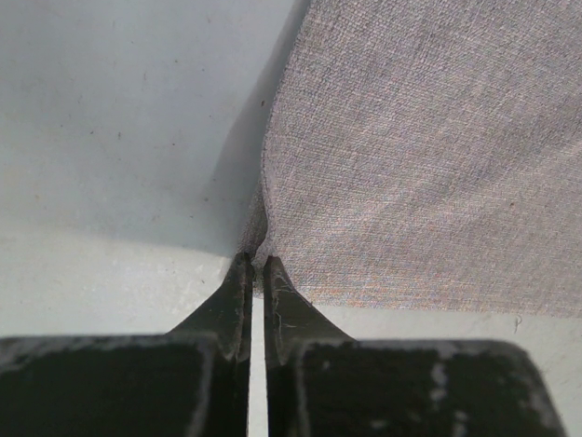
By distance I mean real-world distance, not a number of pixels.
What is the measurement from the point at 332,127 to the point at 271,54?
1.29 inches

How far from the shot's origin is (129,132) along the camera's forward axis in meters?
0.117

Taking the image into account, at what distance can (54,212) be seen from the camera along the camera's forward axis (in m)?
0.122

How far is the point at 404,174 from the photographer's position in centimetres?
15.8

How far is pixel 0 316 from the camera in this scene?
0.135m

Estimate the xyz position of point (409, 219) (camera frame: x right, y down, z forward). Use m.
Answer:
(0.049, 0.000, 0.171)

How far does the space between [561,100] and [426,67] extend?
2.61 inches

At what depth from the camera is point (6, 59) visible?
0.097 meters

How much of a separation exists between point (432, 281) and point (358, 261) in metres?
0.049

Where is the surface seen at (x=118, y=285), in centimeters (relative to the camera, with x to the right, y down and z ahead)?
(-6.4, 2.5, 14.4)

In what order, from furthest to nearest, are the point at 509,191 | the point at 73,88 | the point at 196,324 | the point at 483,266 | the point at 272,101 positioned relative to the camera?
the point at 483,266, the point at 509,191, the point at 272,101, the point at 73,88, the point at 196,324

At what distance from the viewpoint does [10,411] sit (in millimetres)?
29

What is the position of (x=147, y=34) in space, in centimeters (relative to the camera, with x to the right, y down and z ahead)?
(-3.9, -5.0, 10.5)

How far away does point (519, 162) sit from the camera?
175 mm

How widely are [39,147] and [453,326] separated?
0.217 metres

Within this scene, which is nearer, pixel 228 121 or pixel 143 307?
pixel 228 121

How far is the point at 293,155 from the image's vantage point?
0.453 feet

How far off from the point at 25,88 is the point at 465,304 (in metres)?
0.215

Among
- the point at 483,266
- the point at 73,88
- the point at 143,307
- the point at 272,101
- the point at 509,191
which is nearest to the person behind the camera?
the point at 73,88

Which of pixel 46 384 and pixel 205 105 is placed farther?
pixel 205 105

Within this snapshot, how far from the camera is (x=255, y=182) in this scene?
0.140m

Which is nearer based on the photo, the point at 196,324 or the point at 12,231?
the point at 196,324

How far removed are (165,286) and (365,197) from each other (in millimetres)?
84
